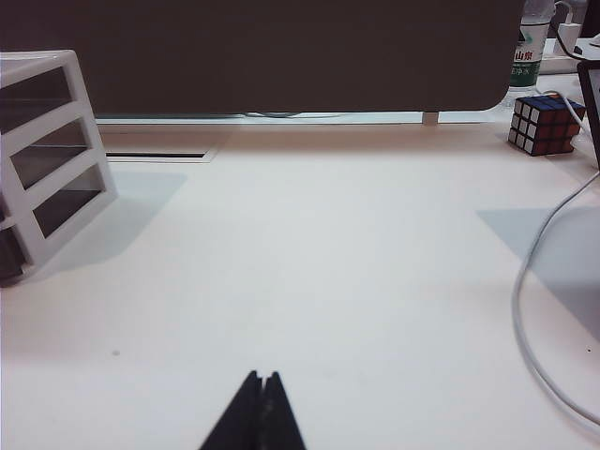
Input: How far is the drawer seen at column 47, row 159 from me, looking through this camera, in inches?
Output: About 15.9 inches.
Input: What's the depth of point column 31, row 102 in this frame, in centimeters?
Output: About 38.4 centimeters.
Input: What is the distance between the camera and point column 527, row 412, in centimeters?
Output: About 24.3 centimeters.
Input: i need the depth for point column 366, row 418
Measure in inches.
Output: About 9.6 inches.
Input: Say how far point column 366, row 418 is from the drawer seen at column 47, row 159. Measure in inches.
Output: About 14.3 inches.
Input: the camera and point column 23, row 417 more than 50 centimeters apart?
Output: No.
